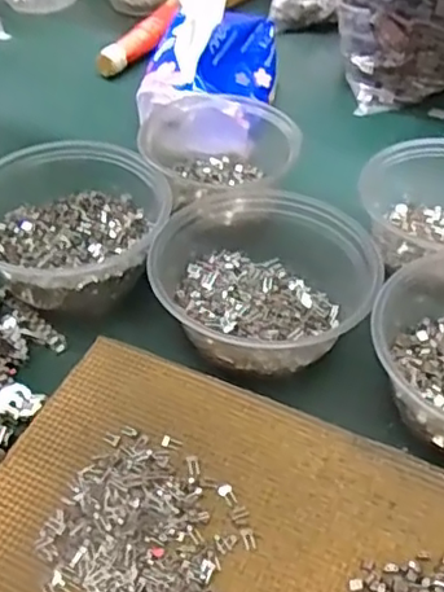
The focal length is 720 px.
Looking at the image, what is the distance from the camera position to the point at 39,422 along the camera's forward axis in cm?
40.4

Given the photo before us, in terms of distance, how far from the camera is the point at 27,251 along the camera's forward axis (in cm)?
49.1

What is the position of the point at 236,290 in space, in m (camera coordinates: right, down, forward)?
(0.009, -0.002, 0.458)

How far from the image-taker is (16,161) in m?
0.494

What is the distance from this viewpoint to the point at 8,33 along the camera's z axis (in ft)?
2.416

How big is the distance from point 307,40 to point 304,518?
0.547 meters

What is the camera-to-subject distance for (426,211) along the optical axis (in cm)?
52.8

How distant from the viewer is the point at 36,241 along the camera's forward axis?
19.76 inches

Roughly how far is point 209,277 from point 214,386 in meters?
0.076

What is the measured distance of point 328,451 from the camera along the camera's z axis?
398mm

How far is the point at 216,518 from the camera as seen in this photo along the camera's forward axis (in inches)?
14.34

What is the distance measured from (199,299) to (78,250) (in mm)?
108

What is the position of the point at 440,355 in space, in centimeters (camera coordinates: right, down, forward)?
(12.7, 3.6, 42.6)

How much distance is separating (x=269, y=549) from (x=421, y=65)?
0.449 metres

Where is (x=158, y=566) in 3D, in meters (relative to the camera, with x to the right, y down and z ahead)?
(-0.031, 0.132, 0.341)

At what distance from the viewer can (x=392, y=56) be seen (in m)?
0.632

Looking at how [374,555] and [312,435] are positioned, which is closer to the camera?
[374,555]

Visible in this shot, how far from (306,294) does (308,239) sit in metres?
0.047

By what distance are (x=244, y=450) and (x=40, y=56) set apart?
54.3cm
